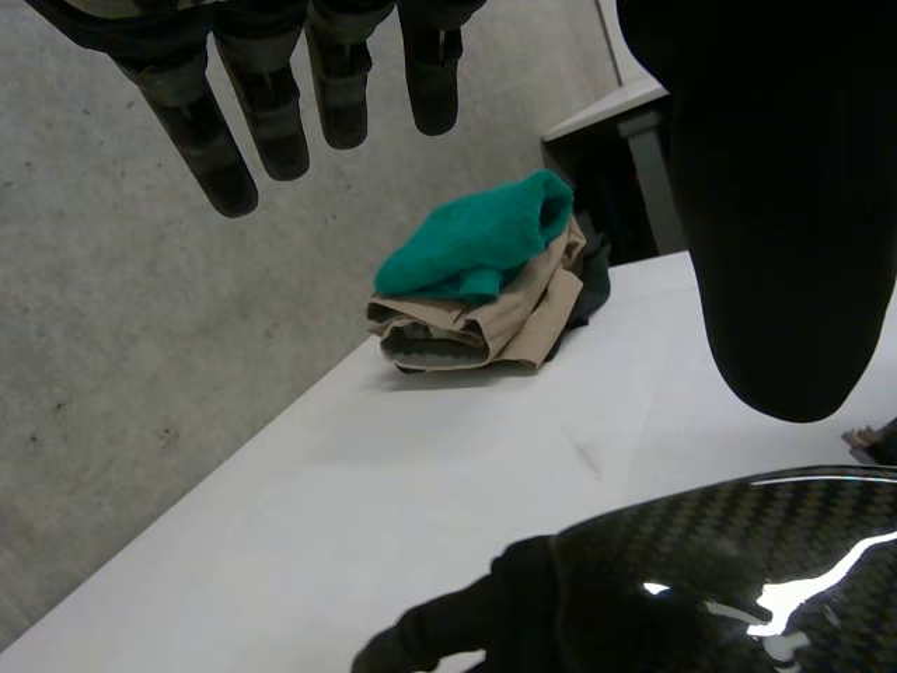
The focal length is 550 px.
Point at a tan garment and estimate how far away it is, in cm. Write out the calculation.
Position in the image: (428, 335)
Edge pixels: (387, 357), (581, 283)
Span in pixels = sqrt((581 - 387)^2 + (357 - 283)^2) = 208 px
Physical span: about 23.4 cm
Depth = focal length * physical span / span in pixels = 550 * 23.4 / 208 = 61.9 cm
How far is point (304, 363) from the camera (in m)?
0.85
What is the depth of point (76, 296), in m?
0.60
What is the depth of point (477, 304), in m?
0.58
